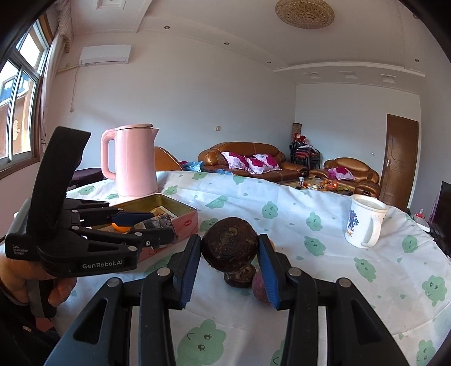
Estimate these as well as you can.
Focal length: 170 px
Would sliding the white mug a little rightward in the image bring it nearer to the dark brown round fruit @ (229,245)?

No

From the camera's view, which side of the white mug faces away from the dark brown round fruit @ (229,245), right or left, so a sideways reach there won't hit the dark brown round fruit @ (229,245)?

Right

